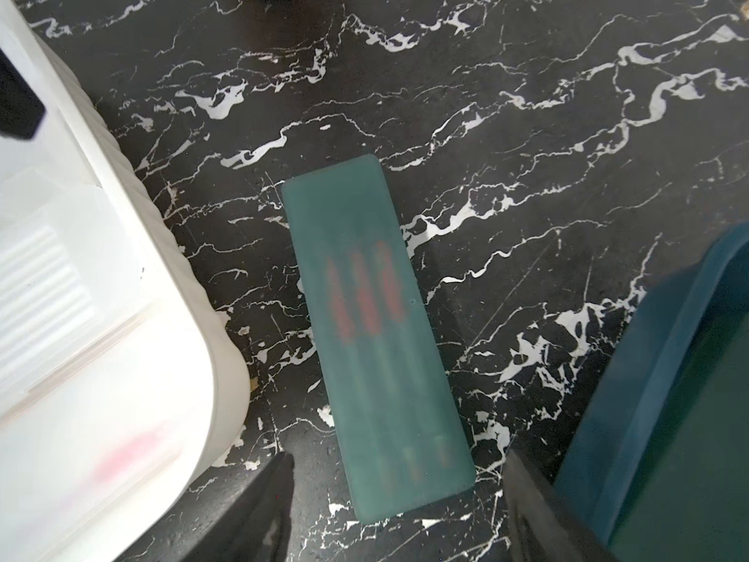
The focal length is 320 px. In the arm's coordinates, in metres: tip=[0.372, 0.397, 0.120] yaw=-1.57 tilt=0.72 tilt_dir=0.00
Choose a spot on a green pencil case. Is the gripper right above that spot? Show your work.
Green pencil case: at (404, 447)
Where the gripper would land: (400, 427)
Offset right in the picture ≈ 0.002 m
Offset up in the picture ≈ -0.009 m
Picture right, in the arm's axes = (cos(yaw), sin(yaw)) = (cos(-1.57), sin(-1.57)) = (0.001, -1.000)
Picture up, in the arm's axes = (-sin(yaw), cos(yaw)) = (1.000, 0.001)
Move = offset right · picture right + offset up · picture up = 0.002 · (0.001, -1.000) + (-0.009) · (1.000, 0.001) = (-0.009, -0.002) m
New position = tip + move = (0.372, 0.397) + (-0.009, -0.002) = (0.363, 0.395) m
Length of the move = √((-0.009)² + (-0.002)²) = 0.009 m
Lined up (within 0.02 m)? 0.009 < 0.02, so yes
